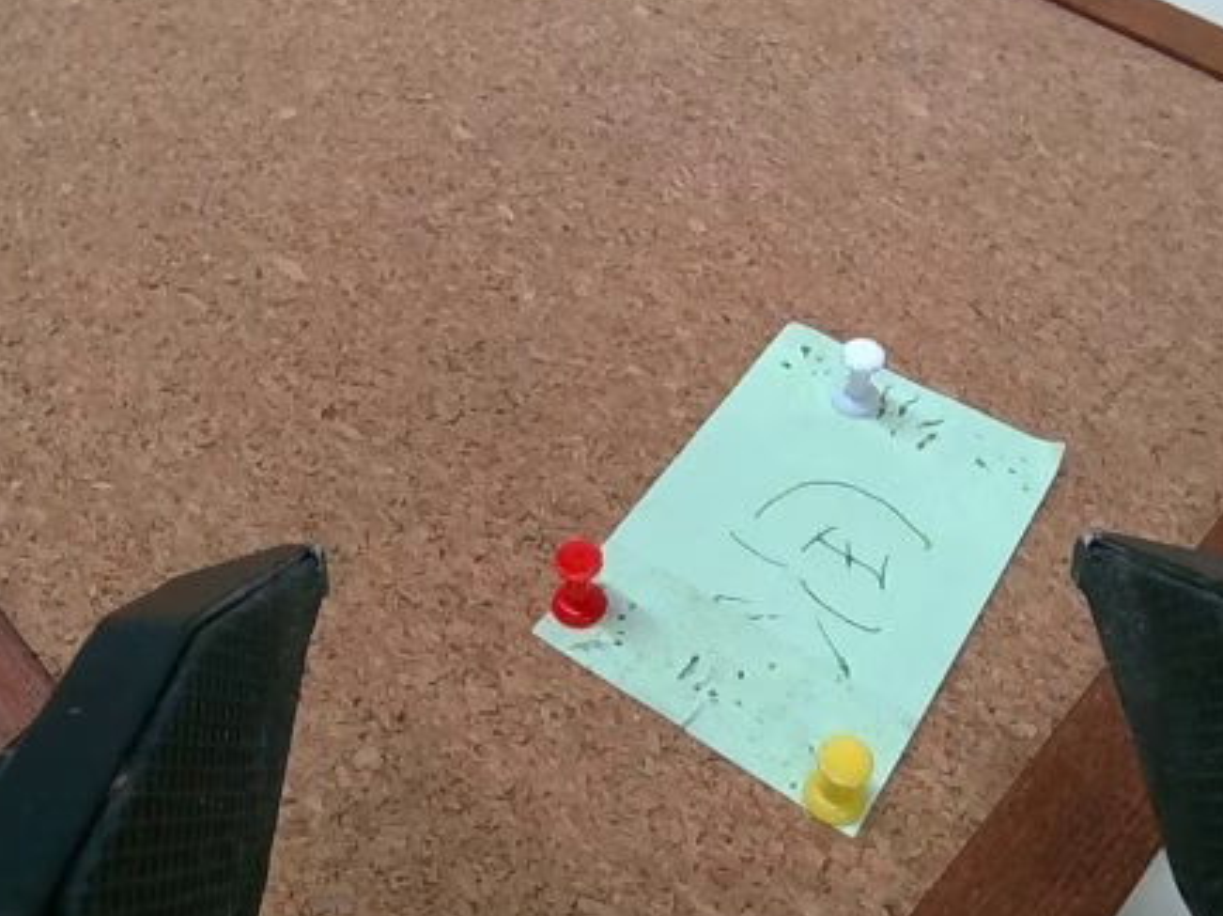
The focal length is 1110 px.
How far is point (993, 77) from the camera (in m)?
0.243
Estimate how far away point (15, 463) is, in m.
0.168
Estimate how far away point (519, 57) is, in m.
0.239
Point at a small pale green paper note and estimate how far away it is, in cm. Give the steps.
Position in the image: (818, 579)
Edges: (673, 463), (962, 645)
Apparent size = √((962 − 673)² + (645 − 463)²) = 342 px
Actual size ≈ 5.0 cm
Depth = focal length × actual size ÷ apparent size = 1110 × 5.0 ÷ 342 = 16.2 cm
